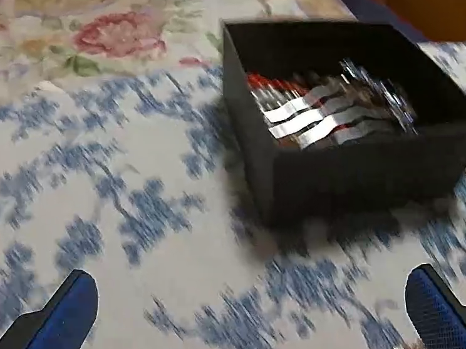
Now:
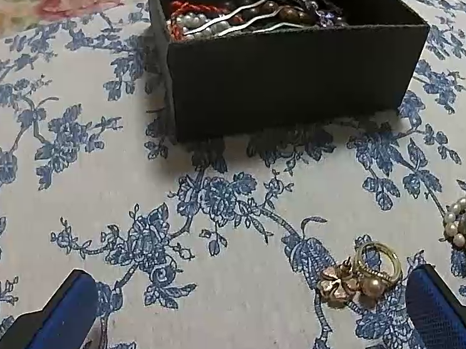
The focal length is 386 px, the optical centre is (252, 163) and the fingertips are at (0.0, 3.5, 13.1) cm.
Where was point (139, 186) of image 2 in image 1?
[231, 270]
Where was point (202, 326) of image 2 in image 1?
out of view
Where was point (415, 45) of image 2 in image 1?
out of view
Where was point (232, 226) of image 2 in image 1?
[317, 310]
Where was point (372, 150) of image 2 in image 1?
[433, 235]
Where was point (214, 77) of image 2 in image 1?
[310, 175]
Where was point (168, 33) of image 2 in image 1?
[266, 128]
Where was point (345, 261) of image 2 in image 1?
[414, 341]
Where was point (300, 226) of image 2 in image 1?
[375, 310]
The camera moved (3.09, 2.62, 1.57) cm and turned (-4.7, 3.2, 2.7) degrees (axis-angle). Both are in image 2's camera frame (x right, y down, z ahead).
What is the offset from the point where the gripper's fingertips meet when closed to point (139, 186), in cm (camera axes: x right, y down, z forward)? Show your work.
Match in image 1: (231, 270)
Lens distortion: small
Without the rotation = (231, 270) rotated by (4.7, -3.2, -2.7) degrees = (214, 238)
Disparity in x = 214 - 139 = 75 px
Pixels from centre = 214 - 252 = -38 px
Depth = (focal length * move right - pixels from centre * move ahead) / disparity = (386 * 3.09 - (-38) * 1.57) / 75 = (1192.74 - (-59.66)) / 75 = 1252.4 / 75 = 16.7 cm
Right of the camera = (x - centre x) * depth / focal length = (139 - 252) * 16.7 / 386 = -4.9 cm
Down from the camera = (y - centre y) * depth / focal length = (186 - 163) * 16.7 / 386 = 1.0 cm
Offset = (right, down, depth) - fingertips = (-4.9, 1.0, 16.7) - (0.0, 3.5, 13.1) = (-4.9, -2.5, 3.6) cm
Between the fingers? no
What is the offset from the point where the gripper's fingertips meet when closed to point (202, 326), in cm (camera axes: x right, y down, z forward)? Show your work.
Match in image 1: out of view, so can't triangulate
Depth ≈ 12.7 cm
Right of the camera ≈ -1.8 cm
Down from the camera ≈ 5.8 cm
Offset = (right, down, depth) - fingertips = (-1.8, 5.8, 12.7) - (0.0, 3.5, 13.1) = (-1.8, 2.3, -0.4) cm
Between the fingers? no
